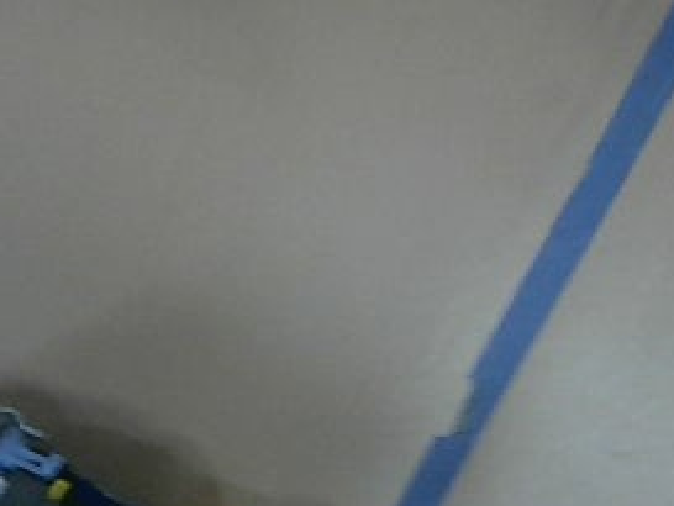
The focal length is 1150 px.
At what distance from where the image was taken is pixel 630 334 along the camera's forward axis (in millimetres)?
284

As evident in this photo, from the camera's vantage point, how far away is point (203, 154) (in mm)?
276

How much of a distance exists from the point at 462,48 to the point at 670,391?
0.332 feet

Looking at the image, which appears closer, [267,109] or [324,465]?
[267,109]

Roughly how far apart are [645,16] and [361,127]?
72 mm

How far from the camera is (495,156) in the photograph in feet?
0.90

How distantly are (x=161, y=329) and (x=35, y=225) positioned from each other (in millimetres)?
39

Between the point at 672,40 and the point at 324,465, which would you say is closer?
the point at 672,40

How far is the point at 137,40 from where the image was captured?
0.887 ft

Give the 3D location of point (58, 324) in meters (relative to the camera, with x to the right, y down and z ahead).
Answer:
(-0.069, 0.018, 0.286)

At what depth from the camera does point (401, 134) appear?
0.27 metres

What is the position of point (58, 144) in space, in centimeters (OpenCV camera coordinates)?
(-6.7, -2.6, 27.6)

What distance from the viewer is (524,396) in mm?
289

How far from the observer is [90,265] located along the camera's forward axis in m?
0.28

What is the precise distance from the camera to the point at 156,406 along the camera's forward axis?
0.29m

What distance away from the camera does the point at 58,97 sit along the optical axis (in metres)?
0.27

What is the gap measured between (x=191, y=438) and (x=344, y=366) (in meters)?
0.04

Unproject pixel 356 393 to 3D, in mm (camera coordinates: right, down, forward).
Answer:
(5, 35, 289)

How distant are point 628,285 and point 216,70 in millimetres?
113

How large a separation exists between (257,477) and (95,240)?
2.87 inches
